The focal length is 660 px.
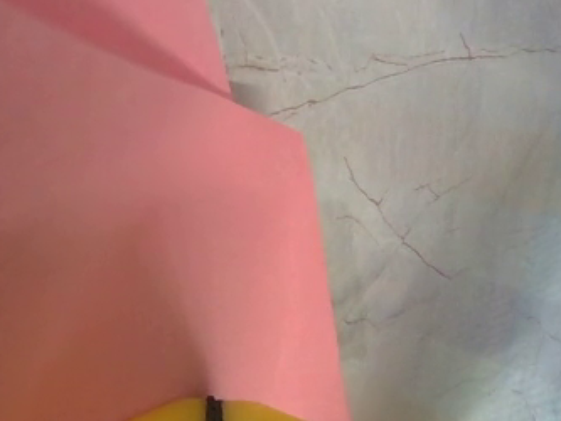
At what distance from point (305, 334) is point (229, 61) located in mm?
48

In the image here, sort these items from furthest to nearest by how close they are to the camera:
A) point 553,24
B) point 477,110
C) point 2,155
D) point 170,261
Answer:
point 553,24
point 477,110
point 170,261
point 2,155

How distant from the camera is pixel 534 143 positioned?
0.182 metres

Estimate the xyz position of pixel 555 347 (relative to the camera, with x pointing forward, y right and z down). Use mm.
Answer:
(254, 99, 50)

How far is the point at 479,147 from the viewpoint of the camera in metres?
0.153

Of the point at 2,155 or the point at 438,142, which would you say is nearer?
the point at 2,155

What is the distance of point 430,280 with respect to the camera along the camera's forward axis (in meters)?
0.149

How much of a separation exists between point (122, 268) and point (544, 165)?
0.491 feet

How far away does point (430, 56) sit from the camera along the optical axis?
0.124 meters

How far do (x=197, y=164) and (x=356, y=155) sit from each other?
0.037 meters

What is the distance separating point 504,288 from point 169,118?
0.139m

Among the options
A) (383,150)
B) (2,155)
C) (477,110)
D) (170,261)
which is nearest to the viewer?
(2,155)

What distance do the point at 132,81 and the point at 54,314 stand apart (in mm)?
28

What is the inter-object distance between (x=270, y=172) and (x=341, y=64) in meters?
0.022

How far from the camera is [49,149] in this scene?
0.067 meters

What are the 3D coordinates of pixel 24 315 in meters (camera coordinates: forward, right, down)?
(0.069, -0.028, 0.011)

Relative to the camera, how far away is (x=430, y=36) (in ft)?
0.402

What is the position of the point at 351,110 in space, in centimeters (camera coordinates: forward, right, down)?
(10.8, 1.1, -1.6)

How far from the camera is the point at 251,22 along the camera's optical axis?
3.32 inches

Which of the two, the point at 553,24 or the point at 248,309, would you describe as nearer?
the point at 248,309

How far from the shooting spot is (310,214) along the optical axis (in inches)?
4.10

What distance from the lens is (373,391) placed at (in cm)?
14.0

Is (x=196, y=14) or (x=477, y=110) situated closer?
(x=196, y=14)
